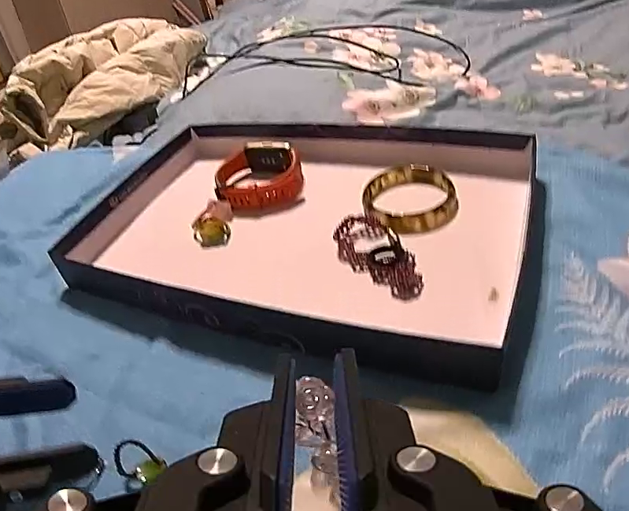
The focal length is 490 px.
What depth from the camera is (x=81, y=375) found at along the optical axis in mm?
255

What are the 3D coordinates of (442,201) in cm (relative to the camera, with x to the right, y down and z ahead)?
(8.5, -3.5, 31.2)

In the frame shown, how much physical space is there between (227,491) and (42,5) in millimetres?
2851

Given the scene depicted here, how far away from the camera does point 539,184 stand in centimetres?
30.2

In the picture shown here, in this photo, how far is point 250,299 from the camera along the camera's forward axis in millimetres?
279

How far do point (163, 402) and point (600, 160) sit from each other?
326 mm

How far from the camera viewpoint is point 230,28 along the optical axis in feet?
4.29

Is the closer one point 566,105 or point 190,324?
point 190,324

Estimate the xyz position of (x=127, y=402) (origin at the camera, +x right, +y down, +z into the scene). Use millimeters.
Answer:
(-99, 79, 235)

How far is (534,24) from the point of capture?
910 millimetres

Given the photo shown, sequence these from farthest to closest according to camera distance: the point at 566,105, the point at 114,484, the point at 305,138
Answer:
the point at 566,105, the point at 305,138, the point at 114,484

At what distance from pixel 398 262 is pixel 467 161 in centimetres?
11.3

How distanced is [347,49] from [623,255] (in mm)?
649

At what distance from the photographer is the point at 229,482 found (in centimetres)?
6.9

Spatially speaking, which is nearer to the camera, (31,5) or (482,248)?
(482,248)

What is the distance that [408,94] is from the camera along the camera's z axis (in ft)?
2.16

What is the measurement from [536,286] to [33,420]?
292 mm

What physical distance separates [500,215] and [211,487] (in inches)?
10.56

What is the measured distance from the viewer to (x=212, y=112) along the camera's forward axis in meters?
0.65

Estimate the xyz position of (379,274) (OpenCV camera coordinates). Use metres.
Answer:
(0.037, 0.011, 0.269)

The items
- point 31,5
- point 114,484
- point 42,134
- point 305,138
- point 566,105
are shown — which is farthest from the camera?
point 31,5

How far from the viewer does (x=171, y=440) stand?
213 millimetres

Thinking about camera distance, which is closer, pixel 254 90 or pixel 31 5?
pixel 254 90
